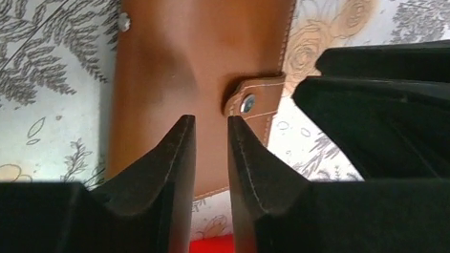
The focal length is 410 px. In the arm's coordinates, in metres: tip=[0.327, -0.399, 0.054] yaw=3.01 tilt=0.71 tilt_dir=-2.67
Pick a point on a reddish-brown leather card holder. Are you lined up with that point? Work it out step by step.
Reddish-brown leather card holder: at (203, 33)
Where the gripper would land if lowered straight down: (186, 96)
Offset right in the image ≈ 0.008 m
Offset up in the image ≈ 0.025 m
Image right, in the arm's axes = (cos(yaw), sin(yaw)) = (cos(3.01), sin(3.01)) = (-0.991, 0.131)
Image up, in the arm's axes = (-sin(yaw), cos(yaw)) = (-0.131, -0.991)
Move = offset right × image right + offset up × image up = 0.008 × (-0.991, 0.131) + 0.025 × (-0.131, -0.991) = (-0.011, -0.024) m
Goal = tip + move = (0.327, -0.399) + (-0.011, -0.024) = (0.316, -0.423) m
Length of the move = √((-0.011)² + (-0.024)²) = 0.026 m
Lined up (within 0.02 m)? 0.026 ≥ 0.02, so no
